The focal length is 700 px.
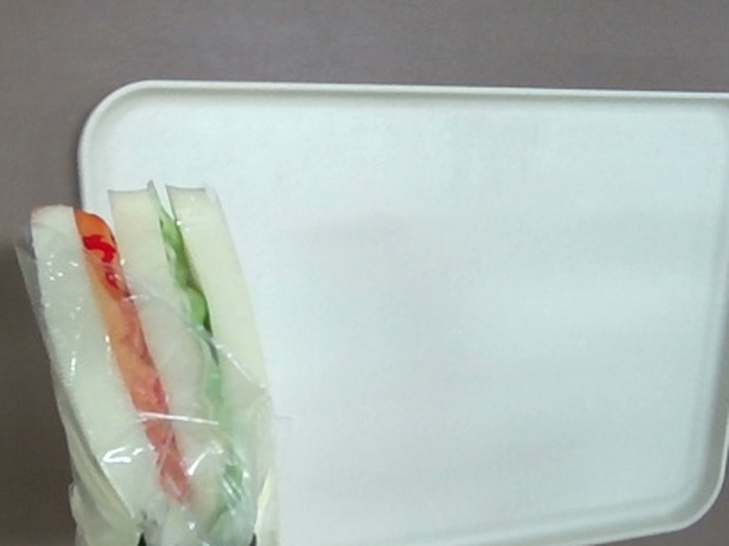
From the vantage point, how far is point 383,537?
38.9 centimetres

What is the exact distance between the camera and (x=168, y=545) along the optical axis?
12.8 cm

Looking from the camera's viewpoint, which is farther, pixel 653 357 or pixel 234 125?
pixel 653 357

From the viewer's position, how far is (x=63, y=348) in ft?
0.464

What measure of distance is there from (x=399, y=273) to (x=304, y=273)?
52mm

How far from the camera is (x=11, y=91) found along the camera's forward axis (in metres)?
0.295

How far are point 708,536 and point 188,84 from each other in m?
0.436

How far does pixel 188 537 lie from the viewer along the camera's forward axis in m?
0.130

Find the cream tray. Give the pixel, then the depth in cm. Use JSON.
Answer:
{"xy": [504, 323], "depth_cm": 39.5}

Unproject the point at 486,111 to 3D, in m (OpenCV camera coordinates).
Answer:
(0.062, -0.082, 0.373)

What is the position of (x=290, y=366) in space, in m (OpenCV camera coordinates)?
(-0.039, 0.049, 0.354)

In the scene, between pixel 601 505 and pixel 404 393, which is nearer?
pixel 404 393

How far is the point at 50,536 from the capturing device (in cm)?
32.5

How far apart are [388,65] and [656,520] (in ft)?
1.094

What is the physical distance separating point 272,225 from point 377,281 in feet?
0.208

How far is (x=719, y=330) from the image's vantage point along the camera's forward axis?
1.472ft

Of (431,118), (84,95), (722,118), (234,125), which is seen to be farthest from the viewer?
(722,118)

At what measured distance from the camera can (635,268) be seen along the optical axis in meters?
0.420
